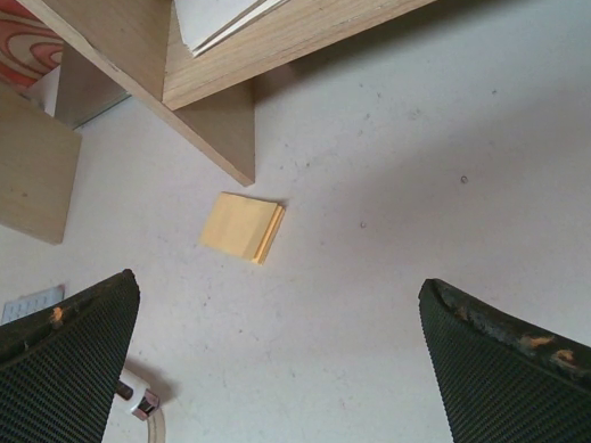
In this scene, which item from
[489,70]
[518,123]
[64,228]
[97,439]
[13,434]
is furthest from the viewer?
[64,228]

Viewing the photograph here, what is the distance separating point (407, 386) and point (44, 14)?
297mm

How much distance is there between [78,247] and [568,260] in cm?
45.1

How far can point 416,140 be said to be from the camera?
34.6 centimetres

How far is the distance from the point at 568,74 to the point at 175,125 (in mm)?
275

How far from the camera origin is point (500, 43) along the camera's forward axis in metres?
0.346

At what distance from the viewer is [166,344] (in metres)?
0.377

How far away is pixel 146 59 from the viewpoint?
29.9cm

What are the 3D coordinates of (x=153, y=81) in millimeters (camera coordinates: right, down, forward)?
(-95, -93, 300)

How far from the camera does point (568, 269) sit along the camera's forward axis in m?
0.268

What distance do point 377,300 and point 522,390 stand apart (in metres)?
0.225

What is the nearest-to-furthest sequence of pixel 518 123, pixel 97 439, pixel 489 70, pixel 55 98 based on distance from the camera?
pixel 97 439, pixel 518 123, pixel 489 70, pixel 55 98

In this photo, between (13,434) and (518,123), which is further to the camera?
(518,123)

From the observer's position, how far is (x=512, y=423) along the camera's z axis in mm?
92

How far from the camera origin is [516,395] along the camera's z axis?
0.296ft

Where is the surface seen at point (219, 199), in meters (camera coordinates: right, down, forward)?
(-0.070, -0.020, 0.410)

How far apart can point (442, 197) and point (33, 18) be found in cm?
65.6

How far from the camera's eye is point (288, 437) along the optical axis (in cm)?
30.2

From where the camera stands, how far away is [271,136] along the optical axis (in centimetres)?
41.6

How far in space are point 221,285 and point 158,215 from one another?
11.5 cm

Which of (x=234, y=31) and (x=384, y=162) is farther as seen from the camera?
(x=384, y=162)

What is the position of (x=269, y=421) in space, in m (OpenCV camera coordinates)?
(-0.019, 0.141, 0.312)

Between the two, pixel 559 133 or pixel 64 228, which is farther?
pixel 64 228
